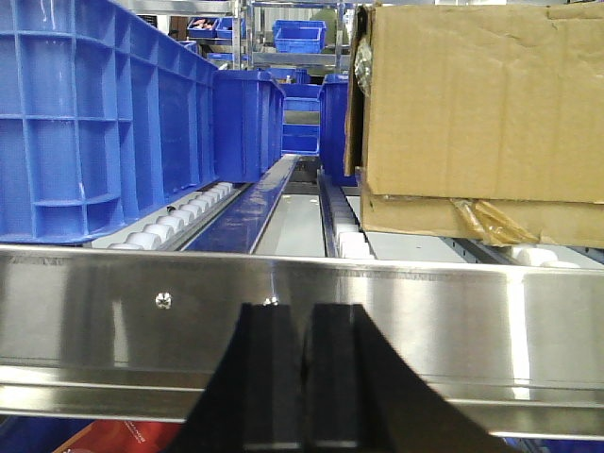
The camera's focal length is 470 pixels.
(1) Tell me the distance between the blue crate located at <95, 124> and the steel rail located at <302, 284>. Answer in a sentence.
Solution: A string stretched from the blue crate located at <95, 124> to the steel rail located at <302, 284> would measure 18.3 centimetres.
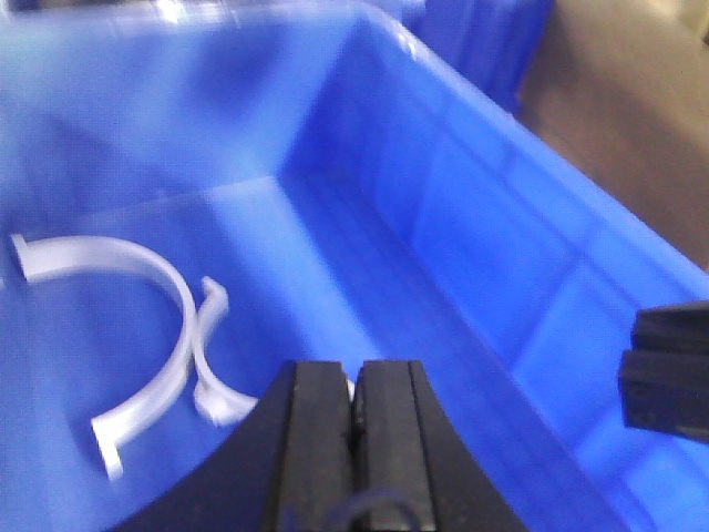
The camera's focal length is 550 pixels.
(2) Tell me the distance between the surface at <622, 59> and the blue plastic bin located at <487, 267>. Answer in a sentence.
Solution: A string stretched from the surface at <622, 59> to the blue plastic bin located at <487, 267> would measure 27.5 centimetres.
